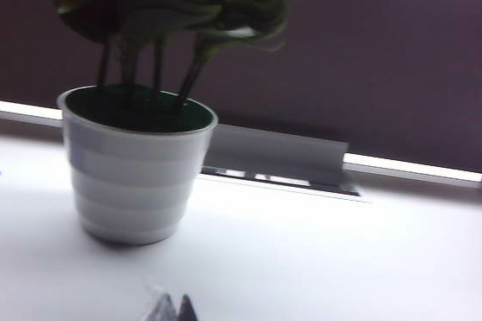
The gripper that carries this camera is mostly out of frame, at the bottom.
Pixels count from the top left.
**Question:** What is the projected distance from the fingertips to the potted plant along the approach direction?
A. 7 cm
B. 11 cm
C. 16 cm
D. 24 cm
**Answer:** D.

**Question:** lateral delta fingertips to the potted plant
A. left 6 cm
B. right 6 cm
**Answer:** A.

